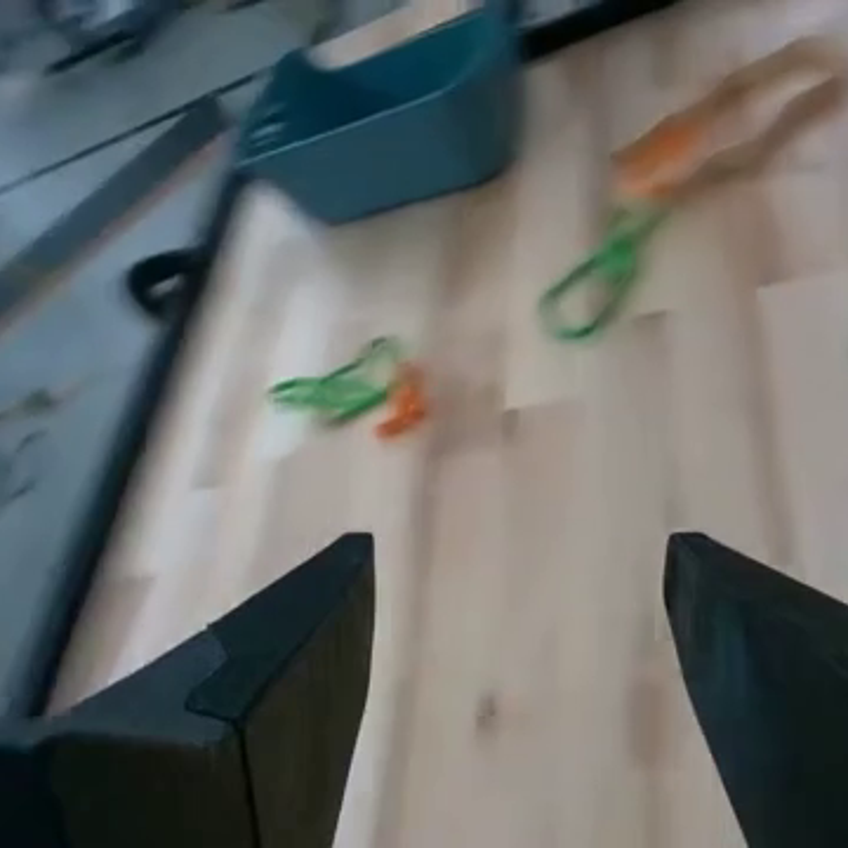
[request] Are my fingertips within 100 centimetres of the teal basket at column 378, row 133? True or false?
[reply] true
